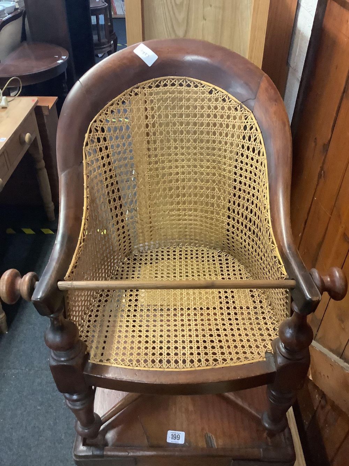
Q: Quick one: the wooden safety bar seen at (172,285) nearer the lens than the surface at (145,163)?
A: Yes.
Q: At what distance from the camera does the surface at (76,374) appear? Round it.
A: 84 cm.
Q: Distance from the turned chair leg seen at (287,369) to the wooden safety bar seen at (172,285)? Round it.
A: 23 cm.
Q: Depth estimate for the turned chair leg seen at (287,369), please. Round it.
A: 83 cm.
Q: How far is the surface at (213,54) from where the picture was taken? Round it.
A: 94 cm.
